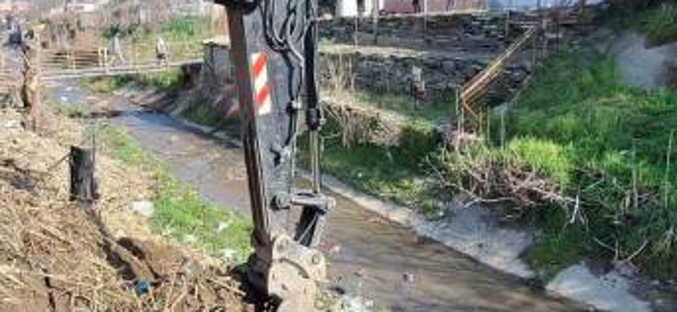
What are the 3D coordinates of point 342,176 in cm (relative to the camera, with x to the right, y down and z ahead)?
(1, 37, 1127)

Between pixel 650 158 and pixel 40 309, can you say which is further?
pixel 650 158

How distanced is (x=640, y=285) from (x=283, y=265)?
15.0 feet

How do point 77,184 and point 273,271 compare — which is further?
point 77,184

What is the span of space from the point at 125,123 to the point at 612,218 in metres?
14.0

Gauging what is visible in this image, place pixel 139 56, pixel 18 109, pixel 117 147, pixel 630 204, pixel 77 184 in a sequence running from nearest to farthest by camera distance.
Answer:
pixel 77 184 → pixel 630 204 → pixel 18 109 → pixel 117 147 → pixel 139 56

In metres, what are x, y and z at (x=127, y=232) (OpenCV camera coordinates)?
(-2.29, 0.82, 6.39)

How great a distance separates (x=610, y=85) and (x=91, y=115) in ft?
46.1

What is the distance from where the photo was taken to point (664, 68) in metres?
11.3

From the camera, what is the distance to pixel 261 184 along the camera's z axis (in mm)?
3784

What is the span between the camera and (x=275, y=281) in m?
3.98

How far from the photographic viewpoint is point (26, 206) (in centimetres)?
499

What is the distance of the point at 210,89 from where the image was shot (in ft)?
60.2

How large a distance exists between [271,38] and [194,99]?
15.9 m

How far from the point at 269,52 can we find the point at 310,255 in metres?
1.34

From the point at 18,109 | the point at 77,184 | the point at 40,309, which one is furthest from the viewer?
the point at 18,109

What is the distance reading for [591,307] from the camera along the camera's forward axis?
6.96m

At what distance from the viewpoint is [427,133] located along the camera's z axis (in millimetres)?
10572

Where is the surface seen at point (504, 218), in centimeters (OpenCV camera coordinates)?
(206, 80, 848)

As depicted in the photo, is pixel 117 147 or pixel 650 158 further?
pixel 117 147

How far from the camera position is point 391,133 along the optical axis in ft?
36.5

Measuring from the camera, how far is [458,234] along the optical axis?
28.3ft

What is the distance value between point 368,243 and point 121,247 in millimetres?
4034
